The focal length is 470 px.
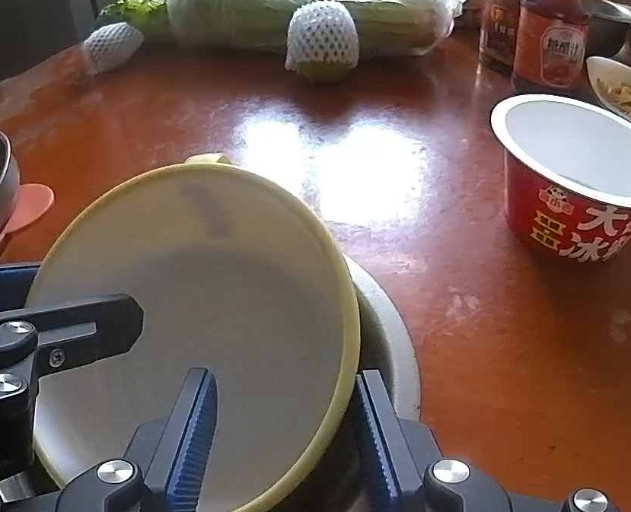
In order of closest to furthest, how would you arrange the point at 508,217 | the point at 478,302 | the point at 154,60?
the point at 478,302
the point at 508,217
the point at 154,60

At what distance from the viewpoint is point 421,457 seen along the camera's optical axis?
8.6cm

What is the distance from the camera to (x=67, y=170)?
30.4 centimetres

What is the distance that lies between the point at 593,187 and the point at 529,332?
125mm

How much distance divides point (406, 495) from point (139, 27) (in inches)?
20.54

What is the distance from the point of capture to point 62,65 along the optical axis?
1.644 feet

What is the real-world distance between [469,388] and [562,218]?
0.092m

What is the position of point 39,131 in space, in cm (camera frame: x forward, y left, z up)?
(35.9, 24.6, 11.3)

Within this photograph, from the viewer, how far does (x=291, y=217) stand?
0.455ft

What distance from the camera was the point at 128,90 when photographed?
40.2cm

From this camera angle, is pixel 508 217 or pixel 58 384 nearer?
pixel 58 384

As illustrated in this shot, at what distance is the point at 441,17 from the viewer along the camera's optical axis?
0.369 m

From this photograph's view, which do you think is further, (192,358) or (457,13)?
(457,13)

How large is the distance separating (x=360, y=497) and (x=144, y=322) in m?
0.092

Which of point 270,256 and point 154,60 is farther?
point 154,60

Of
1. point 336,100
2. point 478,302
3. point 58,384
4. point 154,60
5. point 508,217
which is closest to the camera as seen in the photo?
point 58,384

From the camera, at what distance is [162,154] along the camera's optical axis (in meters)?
0.310

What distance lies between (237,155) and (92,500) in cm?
26.1

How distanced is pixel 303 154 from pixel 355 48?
0.122 metres

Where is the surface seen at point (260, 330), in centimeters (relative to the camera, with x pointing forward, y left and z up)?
(14.7, 1.7, -2.4)

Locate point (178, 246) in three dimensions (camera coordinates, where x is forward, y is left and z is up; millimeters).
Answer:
(155, 46, 3)

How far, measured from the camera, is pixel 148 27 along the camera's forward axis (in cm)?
45.0

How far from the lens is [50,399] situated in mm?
127
